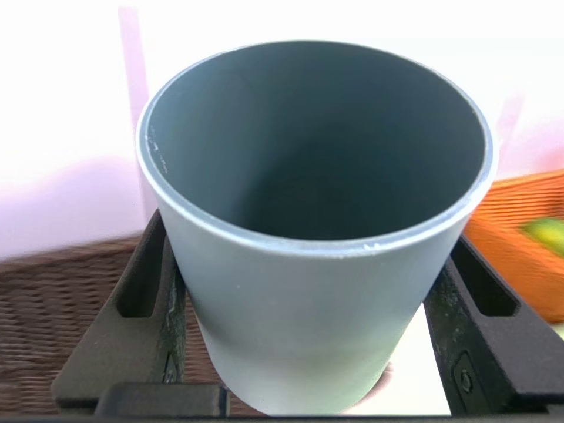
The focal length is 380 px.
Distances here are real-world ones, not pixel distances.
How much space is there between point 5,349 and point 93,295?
0.247 feet

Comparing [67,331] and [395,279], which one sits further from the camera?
[67,331]

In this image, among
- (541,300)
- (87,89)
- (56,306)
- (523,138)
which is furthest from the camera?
(523,138)

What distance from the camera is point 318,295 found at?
6.5 cm

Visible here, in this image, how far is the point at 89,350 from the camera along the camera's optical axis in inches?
2.85

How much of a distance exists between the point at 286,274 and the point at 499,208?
51.5 cm

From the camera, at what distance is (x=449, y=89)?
88mm

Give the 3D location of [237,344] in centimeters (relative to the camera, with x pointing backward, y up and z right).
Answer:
(-8.9, -3.2, -1.1)

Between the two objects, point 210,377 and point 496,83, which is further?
point 496,83

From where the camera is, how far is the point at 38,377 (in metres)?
0.300

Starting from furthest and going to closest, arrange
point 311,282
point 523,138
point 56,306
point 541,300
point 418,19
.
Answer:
point 523,138 > point 541,300 > point 418,19 > point 56,306 > point 311,282

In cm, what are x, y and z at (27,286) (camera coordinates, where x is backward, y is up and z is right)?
(-27.5, -5.7, -19.1)

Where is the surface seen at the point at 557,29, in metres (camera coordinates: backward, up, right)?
(-0.403, 0.190, 0.287)

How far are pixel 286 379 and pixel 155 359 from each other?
0.115 feet

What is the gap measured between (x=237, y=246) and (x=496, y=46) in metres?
0.423

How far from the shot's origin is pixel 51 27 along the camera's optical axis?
0.221 m

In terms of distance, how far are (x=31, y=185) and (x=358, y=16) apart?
0.280m

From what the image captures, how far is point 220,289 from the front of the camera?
0.243ft

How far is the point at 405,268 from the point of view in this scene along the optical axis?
0.065 meters

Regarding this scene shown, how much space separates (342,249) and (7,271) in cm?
29.8

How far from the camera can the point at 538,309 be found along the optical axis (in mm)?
406

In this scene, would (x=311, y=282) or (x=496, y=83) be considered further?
(x=496, y=83)

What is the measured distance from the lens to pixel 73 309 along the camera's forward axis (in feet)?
0.974
